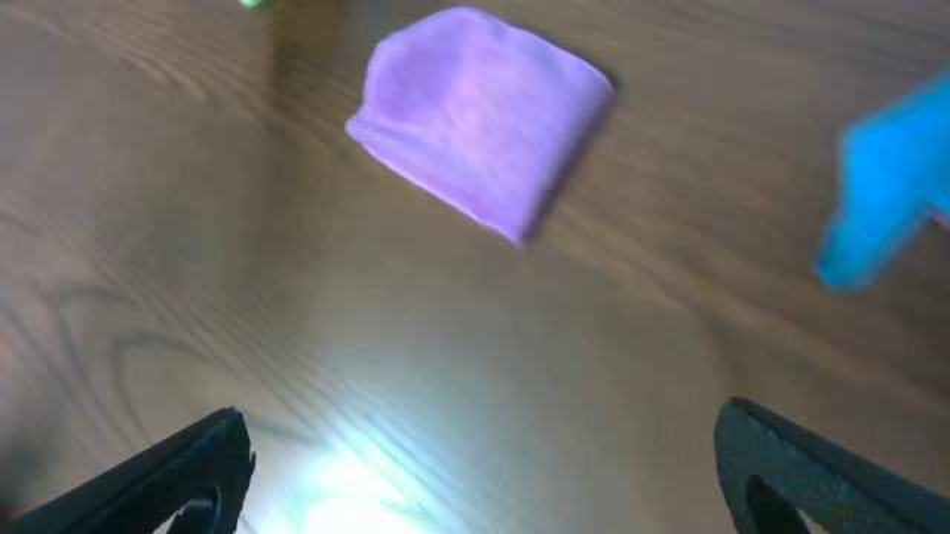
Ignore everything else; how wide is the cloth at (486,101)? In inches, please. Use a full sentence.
For the cloth at (486,101), the width is 6.0 inches.
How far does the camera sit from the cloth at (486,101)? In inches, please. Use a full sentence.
Along the camera's viewing axis, the cloth at (486,101) is 12.4 inches out.
